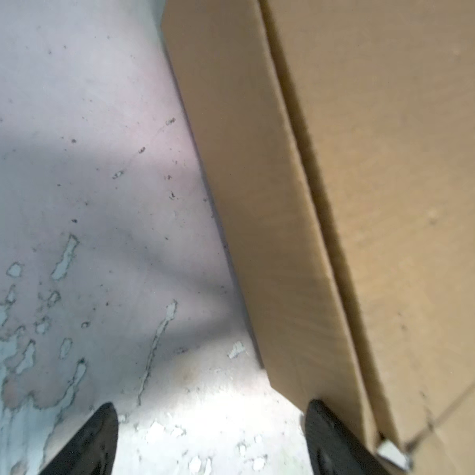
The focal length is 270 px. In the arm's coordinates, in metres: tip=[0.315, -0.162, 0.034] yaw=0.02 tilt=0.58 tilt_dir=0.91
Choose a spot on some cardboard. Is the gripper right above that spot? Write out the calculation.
Cardboard: pixel (377, 117)
Where the gripper would land: (185, 381)
Gap right in the picture ~ 0.042 m
Gap up in the picture ~ 0.090 m
Picture right, in the arm's axes = (cos(yaw), sin(yaw)) = (cos(0.02), sin(0.02)) = (1.000, 0.020)
Picture up, in the arm's axes = (-sin(yaw), cos(yaw)) = (-0.020, 1.000)
Move = gap right * picture right + gap up * picture up = 0.042 * (1.000, 0.020) + 0.090 * (-0.020, 1.000) = (0.040, 0.091) m
New position = tip + move = (0.315, -0.162) + (0.040, 0.091) = (0.355, -0.071) m
Length of the move = sqrt(0.040**2 + 0.091**2) = 0.099 m
Lined up (within 0.02 m)? 0.099 >= 0.02, so no
